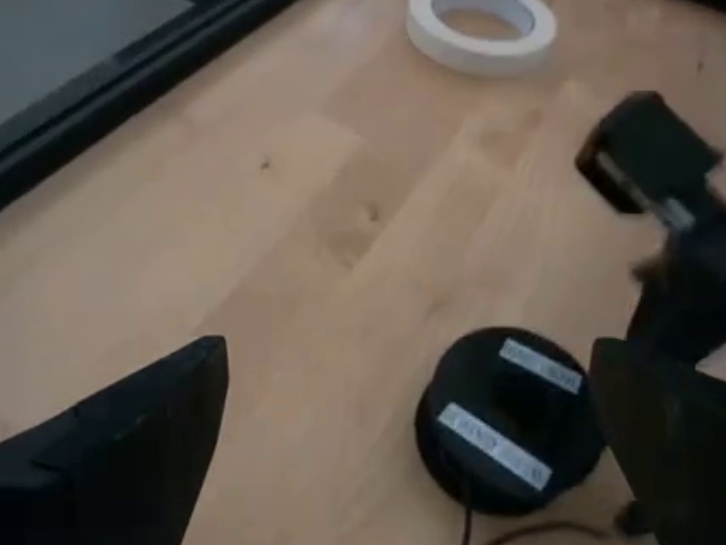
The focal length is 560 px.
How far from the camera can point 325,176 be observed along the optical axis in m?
0.320

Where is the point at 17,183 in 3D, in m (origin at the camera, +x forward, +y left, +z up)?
(0.283, 0.179, 0.046)

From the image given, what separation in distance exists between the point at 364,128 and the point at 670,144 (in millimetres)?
214

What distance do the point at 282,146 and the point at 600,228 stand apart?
192mm

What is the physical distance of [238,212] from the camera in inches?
11.68

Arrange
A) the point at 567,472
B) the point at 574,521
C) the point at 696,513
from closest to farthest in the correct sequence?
the point at 696,513 < the point at 567,472 < the point at 574,521

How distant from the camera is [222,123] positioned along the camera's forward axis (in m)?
0.338

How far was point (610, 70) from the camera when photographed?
0.422 metres

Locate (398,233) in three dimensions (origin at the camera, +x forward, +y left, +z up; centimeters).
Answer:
(30.0, -1.9, 2.1)

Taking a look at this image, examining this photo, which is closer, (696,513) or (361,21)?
(696,513)

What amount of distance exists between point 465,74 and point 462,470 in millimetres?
295

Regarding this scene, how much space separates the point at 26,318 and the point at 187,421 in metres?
0.200

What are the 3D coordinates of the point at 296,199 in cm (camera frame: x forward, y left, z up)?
(30.7, 3.7, 4.1)

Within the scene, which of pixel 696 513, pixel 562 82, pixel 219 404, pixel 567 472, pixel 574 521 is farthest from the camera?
pixel 562 82

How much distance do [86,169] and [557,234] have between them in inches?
10.46

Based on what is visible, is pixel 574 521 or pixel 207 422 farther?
pixel 574 521

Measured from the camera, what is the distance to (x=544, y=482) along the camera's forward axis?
0.630ft

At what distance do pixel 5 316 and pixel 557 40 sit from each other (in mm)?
424

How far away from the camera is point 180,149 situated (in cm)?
32.1

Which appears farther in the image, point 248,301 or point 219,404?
point 248,301

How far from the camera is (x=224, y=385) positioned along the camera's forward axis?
0.107 m

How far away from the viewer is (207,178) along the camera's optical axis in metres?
0.309

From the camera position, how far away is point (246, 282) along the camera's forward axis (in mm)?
271
